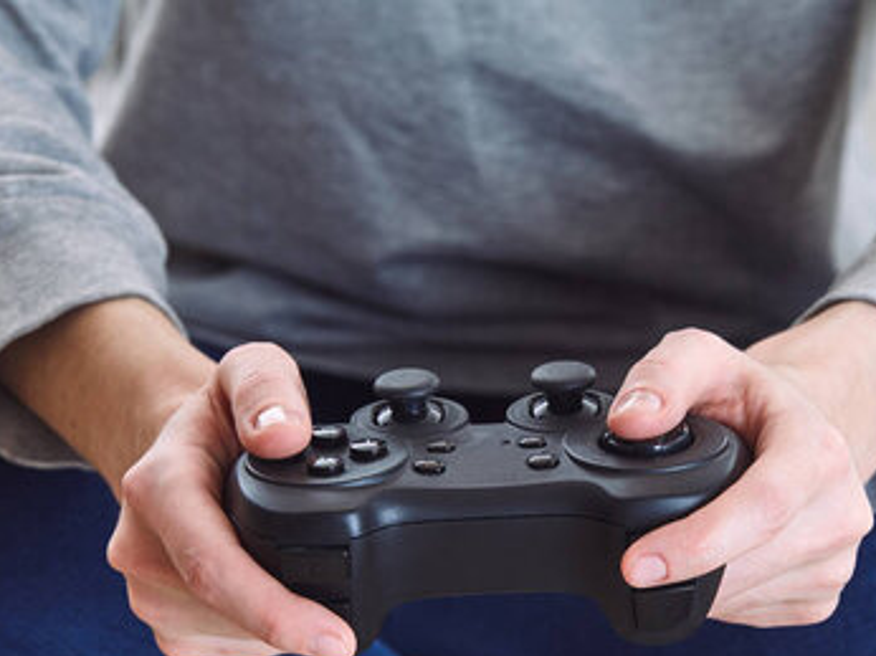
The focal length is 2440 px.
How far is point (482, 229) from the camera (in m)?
1.033
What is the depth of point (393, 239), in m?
1.021
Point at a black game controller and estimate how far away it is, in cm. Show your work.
Pixel: (479, 502)
Endpoints: (226, 507), (748, 462)
Size in pixels = sqrt((748 - 226)^2 + (507 - 462)^2) = 524 px
Actual size: about 15.5 cm
Depth = focal length * actual size / size in pixels = 2440 * 15.5 / 524 = 72.2 cm
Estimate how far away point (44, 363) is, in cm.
86.4
